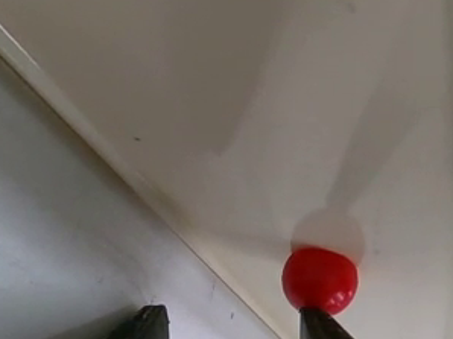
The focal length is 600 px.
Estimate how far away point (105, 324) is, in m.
0.134
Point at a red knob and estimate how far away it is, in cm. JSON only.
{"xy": [318, 278], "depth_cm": 14.4}
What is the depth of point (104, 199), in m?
0.129
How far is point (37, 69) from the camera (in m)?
0.103
